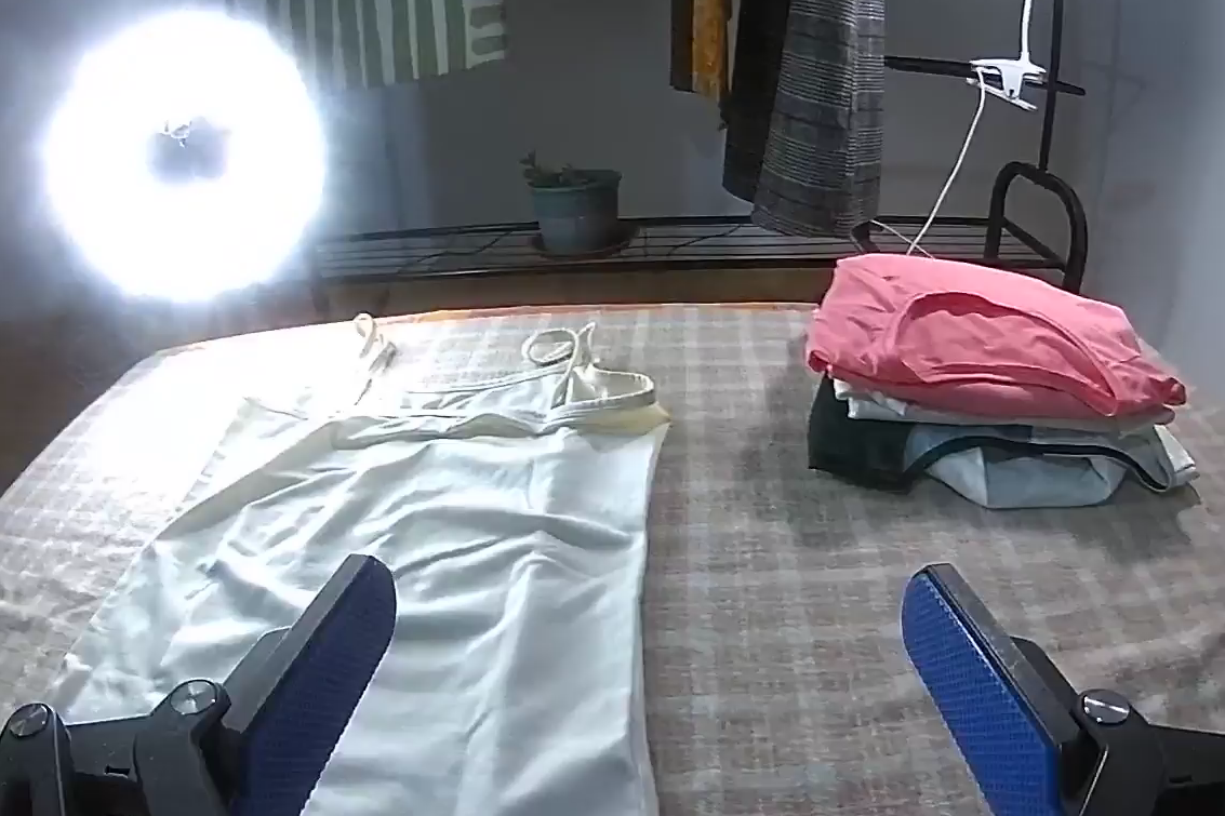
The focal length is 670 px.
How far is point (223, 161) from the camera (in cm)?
60.0
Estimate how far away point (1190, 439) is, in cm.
43.5
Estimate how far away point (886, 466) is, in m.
0.403
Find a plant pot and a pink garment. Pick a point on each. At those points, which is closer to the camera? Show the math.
Plant pot: at (581, 215), depth ≈ 104.9 cm
Pink garment: at (959, 337), depth ≈ 43.0 cm
Compare the depths: 43.0 < 104.9
Answer: pink garment
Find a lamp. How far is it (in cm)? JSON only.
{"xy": [184, 147], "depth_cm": 56.1}
